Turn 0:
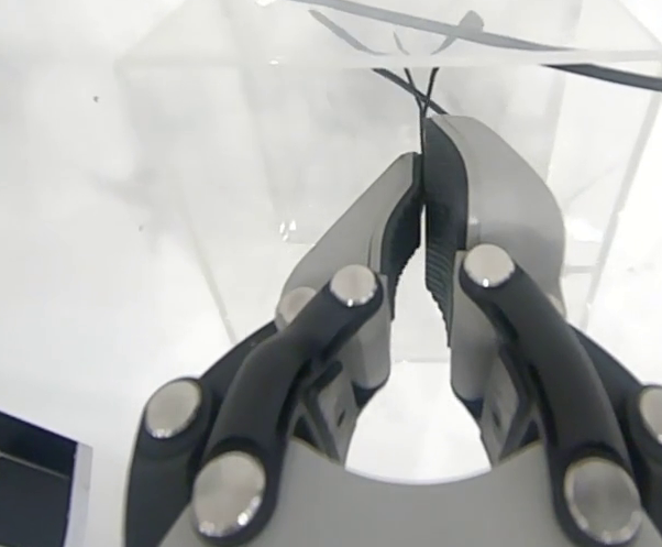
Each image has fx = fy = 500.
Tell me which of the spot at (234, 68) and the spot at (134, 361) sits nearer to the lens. the spot at (234, 68)
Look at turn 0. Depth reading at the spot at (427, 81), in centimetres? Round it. 12 centimetres
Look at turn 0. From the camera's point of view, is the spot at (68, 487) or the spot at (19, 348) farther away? the spot at (68, 487)
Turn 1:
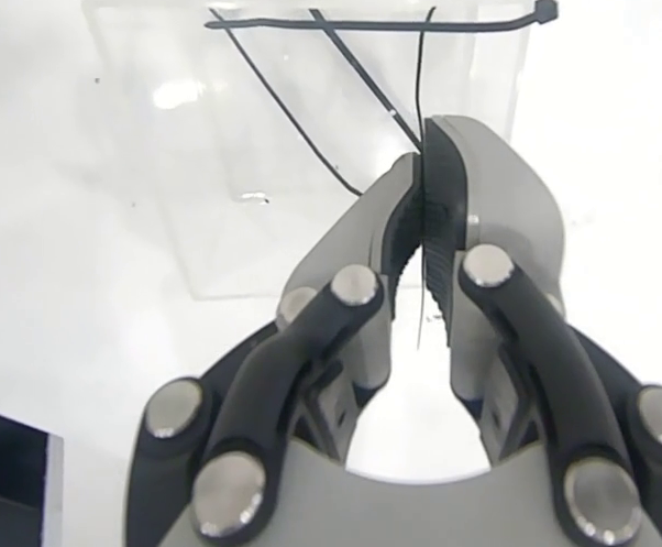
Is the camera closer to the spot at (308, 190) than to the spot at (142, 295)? yes
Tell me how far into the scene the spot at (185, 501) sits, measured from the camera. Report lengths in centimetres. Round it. 7 centimetres
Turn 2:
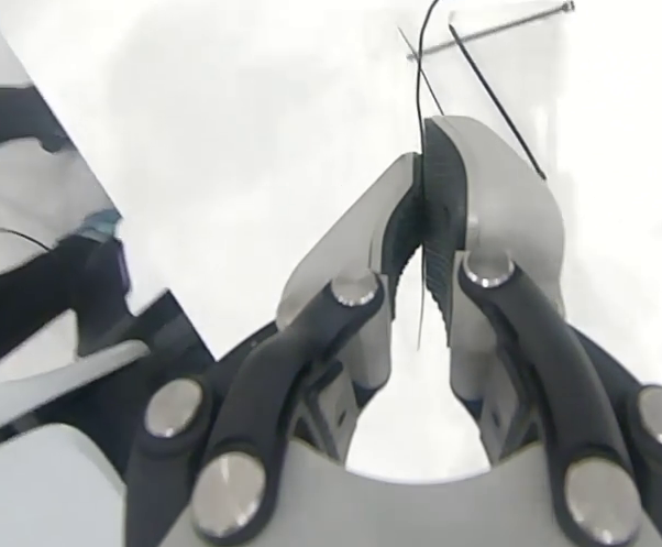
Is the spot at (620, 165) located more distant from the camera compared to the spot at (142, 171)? no
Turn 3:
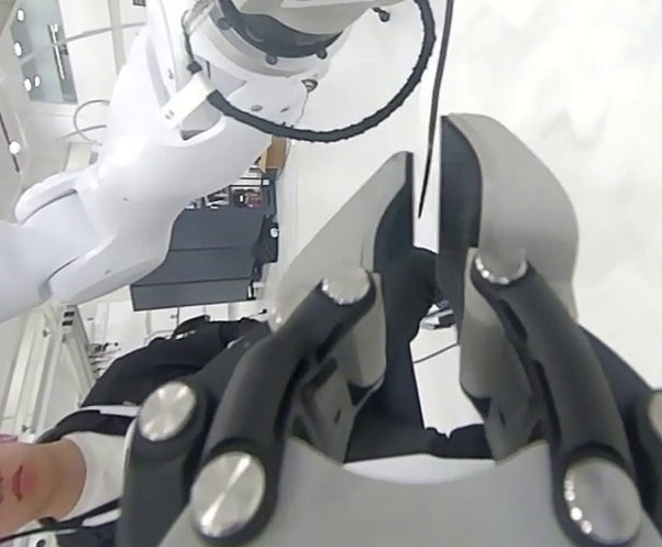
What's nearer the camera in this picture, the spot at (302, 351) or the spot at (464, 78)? the spot at (302, 351)
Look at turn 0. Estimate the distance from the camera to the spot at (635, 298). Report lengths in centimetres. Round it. 18 centimetres
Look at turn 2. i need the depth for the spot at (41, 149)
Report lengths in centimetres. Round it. 134 centimetres
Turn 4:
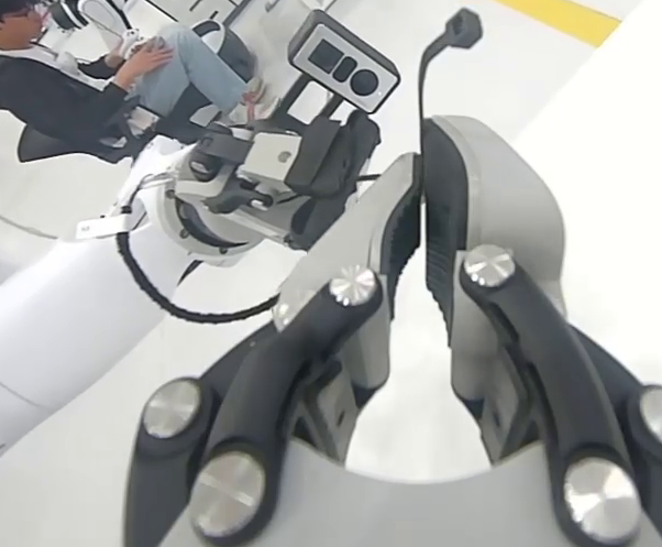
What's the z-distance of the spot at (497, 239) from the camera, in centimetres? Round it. 9 centimetres
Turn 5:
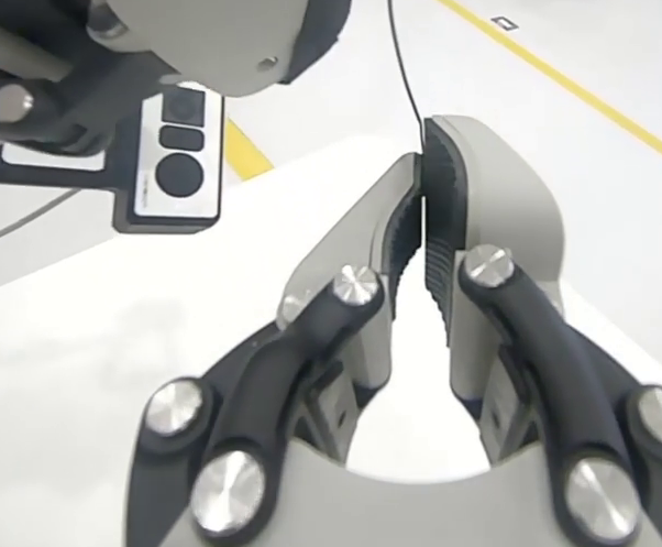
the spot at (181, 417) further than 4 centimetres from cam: yes
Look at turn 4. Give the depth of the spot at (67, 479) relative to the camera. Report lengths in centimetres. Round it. 244 centimetres
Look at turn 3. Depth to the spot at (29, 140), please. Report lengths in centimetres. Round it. 602 centimetres
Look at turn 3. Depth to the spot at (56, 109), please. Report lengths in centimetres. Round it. 614 centimetres
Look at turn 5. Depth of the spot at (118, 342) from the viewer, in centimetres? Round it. 39 centimetres
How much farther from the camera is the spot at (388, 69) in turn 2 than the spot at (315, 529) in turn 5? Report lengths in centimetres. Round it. 19 centimetres
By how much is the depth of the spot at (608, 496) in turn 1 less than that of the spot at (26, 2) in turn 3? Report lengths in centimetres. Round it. 578 centimetres
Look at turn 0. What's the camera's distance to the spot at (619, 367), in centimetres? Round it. 8 centimetres
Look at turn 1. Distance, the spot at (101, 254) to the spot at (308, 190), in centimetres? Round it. 9 centimetres
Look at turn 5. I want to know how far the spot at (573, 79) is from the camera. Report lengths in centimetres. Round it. 198 centimetres
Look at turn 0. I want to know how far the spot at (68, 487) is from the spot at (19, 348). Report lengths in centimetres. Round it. 52 centimetres
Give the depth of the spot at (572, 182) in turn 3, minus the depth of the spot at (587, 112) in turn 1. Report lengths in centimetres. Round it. 14 centimetres
